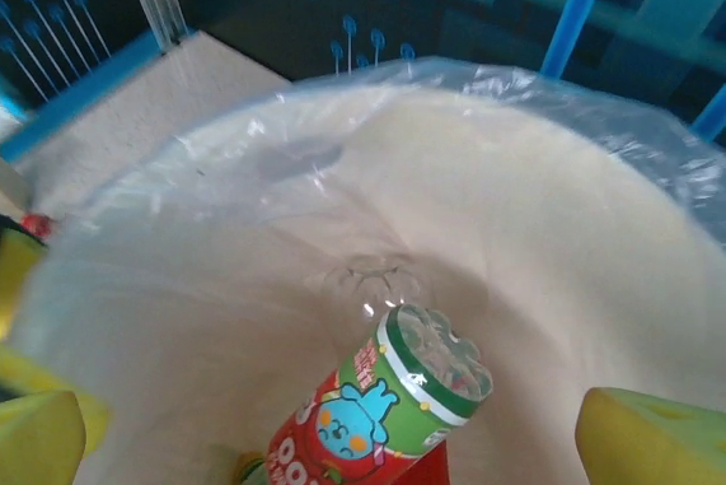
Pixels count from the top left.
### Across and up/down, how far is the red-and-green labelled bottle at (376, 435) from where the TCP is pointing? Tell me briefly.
It needs 0.024 m right and 0.115 m down.

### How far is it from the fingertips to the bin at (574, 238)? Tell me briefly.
Estimated at 0.178 m.

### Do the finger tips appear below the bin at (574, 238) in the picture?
Yes.

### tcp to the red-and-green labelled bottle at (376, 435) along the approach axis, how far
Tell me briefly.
0.096 m.

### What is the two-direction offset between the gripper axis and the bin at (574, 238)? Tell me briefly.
It's 0.114 m right and 0.031 m down.

